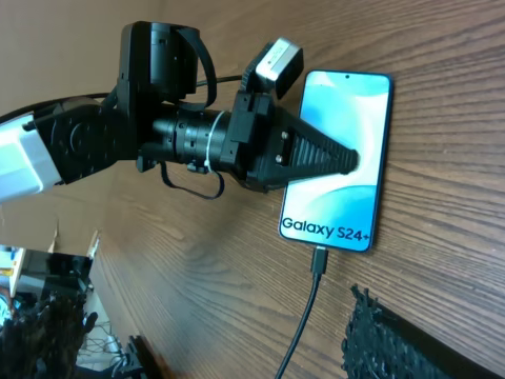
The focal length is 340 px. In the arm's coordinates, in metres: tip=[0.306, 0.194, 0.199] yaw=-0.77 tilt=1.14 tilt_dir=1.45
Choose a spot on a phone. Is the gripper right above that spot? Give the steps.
Phone: at (329, 205)
Where the gripper would land: (484, 322)
Error right in the image ≈ -0.083 m
Error up in the image ≈ 0.094 m
Image right, in the arm's axes = (cos(yaw), sin(yaw)) = (cos(-0.77), sin(-0.77)) = (0.718, -0.696)
Image up, in the arm's axes = (-sin(yaw), cos(yaw)) = (0.696, 0.718)
Move = error right · image right + error up · image up = -0.083 · (0.718, -0.696) + 0.094 · (0.696, 0.718) = (0.006, 0.125) m
Goal = tip + move = (0.306, 0.194) + (0.006, 0.125) = (0.312, 0.319) m
Distance to move = √(0.006² + 0.125²) = 0.125 m
Lined up (within 0.02 m)? 0.125 ≥ 0.02, so no
